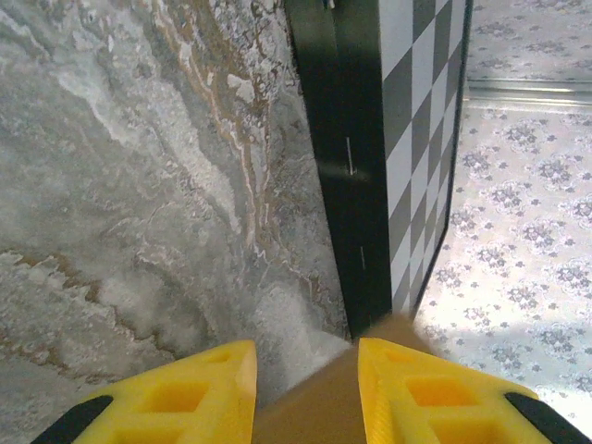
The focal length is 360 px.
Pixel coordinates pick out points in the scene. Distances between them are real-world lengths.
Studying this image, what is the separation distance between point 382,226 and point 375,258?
0.03 metres

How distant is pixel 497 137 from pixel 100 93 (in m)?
0.74

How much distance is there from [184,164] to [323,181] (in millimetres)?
101

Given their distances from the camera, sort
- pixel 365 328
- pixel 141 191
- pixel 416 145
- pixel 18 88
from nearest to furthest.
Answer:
pixel 18 88 < pixel 141 191 < pixel 416 145 < pixel 365 328

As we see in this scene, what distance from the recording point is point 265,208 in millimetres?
168

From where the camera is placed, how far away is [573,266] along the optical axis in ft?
2.01

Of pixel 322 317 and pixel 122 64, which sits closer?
pixel 122 64

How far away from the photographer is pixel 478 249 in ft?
2.25

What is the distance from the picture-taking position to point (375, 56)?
0.14m

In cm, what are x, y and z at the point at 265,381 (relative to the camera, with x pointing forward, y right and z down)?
(20.6, -2.0, 9.1)

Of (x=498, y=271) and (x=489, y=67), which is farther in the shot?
(x=498, y=271)

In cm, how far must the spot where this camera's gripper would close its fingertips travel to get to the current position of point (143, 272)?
6.0

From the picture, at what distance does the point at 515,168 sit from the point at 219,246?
2.235 ft

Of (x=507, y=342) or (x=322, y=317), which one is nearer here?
(x=322, y=317)

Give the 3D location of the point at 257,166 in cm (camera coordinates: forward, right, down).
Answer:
(15.6, -1.8, -2.4)

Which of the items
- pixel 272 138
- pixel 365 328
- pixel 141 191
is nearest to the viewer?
pixel 141 191

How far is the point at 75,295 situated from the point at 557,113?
2.548 feet

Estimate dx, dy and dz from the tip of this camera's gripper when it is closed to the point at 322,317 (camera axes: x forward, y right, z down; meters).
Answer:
(0.167, 0.014, 0.033)

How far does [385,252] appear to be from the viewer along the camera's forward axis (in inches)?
8.71

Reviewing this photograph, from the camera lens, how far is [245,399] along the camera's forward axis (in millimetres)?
80

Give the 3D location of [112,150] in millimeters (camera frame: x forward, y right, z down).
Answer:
(99, -51, -20)

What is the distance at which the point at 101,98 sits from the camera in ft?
0.30

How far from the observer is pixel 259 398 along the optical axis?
203 mm

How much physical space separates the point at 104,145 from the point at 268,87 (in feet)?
0.25

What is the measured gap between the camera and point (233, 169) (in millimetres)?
143

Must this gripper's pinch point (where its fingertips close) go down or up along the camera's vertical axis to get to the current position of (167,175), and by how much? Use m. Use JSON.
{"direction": "up", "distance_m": 0.050}

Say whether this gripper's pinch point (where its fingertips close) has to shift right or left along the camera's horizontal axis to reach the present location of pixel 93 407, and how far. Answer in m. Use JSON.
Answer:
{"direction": "left", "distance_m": 0.036}
